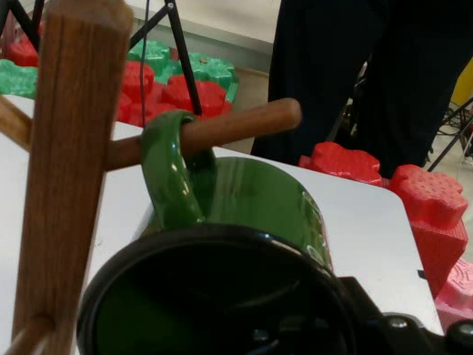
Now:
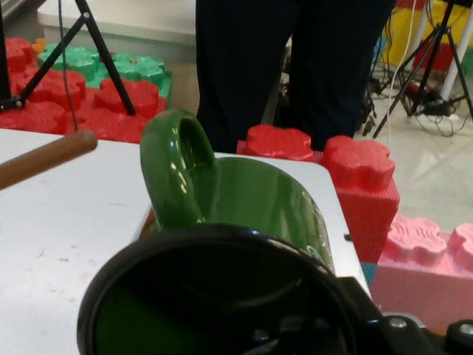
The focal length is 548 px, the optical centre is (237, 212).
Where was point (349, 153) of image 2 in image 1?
[420, 184]
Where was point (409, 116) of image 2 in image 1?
[466, 156]
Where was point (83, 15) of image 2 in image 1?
[166, 5]
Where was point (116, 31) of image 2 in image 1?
[192, 29]
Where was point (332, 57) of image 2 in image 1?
[414, 82]
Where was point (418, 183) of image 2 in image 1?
[469, 226]
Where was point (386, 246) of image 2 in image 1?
[444, 288]
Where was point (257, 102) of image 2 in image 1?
[327, 118]
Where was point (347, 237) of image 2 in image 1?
[420, 273]
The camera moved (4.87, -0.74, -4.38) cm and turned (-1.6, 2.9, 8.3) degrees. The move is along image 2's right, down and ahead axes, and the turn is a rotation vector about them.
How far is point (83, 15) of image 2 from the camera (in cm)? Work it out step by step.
In image 1: (166, 5)
Lens distortion: small
With the camera's turn undone = (166, 5) rotated by (1.6, -2.9, -8.3) degrees = (106, 0)
Disparity in x = 106 − 83 = 23 px
Pixels from centre = 106 − 237 = -131 px
Depth = (focal length × move right − pixels from centre × move ahead) / disparity = (548 × 4.87 − (-131) × (-4.38)) / 23 = (2668.76 − 573.78) / 23 = 2094.98 / 23 = 91.1 cm
